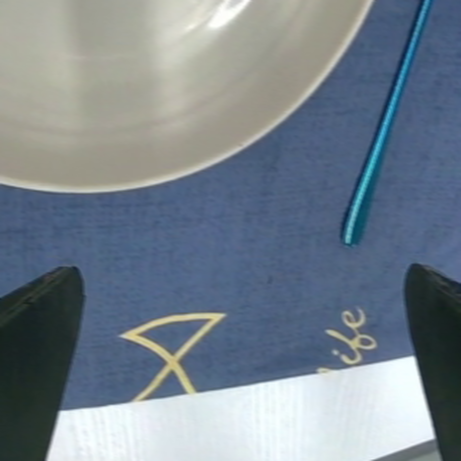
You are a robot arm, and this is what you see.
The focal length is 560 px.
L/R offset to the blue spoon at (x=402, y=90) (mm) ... right by 70
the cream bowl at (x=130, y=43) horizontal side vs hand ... left
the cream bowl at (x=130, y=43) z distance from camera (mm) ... 196
